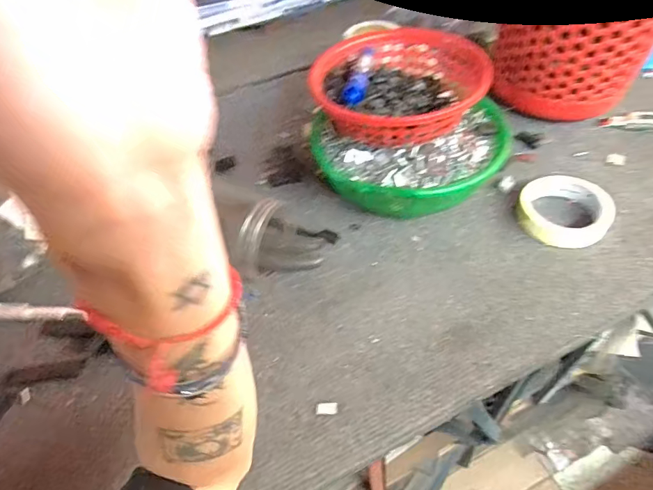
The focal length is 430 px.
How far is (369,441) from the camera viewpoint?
0.367 metres

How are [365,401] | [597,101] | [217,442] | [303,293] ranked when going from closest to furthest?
[217,442]
[365,401]
[303,293]
[597,101]

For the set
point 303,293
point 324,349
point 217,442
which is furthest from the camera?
point 303,293

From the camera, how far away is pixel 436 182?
0.466 m

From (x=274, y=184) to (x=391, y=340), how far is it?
0.273 m

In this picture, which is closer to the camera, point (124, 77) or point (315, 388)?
point (124, 77)

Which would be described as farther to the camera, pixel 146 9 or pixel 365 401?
pixel 365 401

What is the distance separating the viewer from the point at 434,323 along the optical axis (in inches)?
17.02

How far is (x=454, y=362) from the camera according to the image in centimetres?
40.5

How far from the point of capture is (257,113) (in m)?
0.676

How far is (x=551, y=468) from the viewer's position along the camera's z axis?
3.962 feet

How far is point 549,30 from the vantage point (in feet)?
1.750

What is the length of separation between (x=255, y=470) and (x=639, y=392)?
53.69 inches

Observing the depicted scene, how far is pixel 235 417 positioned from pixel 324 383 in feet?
0.633

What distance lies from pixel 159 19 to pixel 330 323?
37.1 cm

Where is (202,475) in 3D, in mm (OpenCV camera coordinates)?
(-65, 121, 228)

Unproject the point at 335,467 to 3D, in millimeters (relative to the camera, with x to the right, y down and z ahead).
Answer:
(8, 184, 357)

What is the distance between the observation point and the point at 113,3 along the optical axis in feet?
0.298

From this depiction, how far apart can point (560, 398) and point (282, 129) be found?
1.044 metres

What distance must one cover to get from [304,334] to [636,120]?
56.1cm

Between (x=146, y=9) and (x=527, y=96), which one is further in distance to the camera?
(x=527, y=96)

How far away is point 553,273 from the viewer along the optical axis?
18.34 inches

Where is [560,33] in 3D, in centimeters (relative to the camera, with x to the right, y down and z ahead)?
(28.5, -25.9, 52.8)
